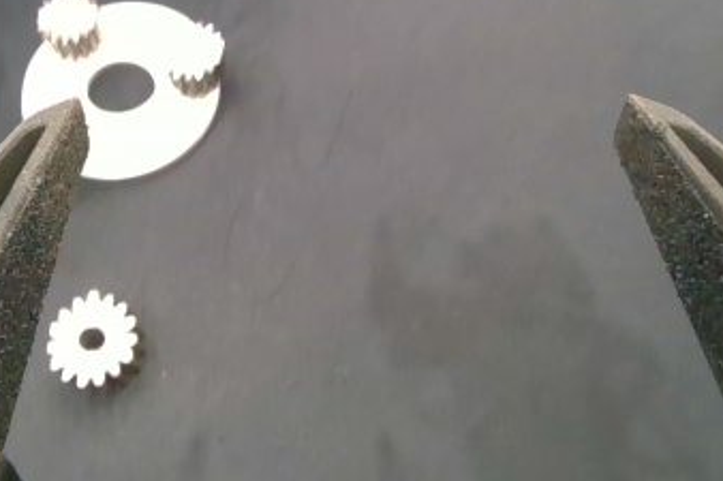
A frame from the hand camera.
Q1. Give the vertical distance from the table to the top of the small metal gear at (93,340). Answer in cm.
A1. It reaches 2.3 cm.

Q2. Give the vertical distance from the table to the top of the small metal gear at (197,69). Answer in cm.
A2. Its top is 3.7 cm up.

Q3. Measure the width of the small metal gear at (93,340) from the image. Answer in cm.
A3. About 5.0 cm across.

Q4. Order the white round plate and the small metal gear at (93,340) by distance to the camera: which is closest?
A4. the small metal gear

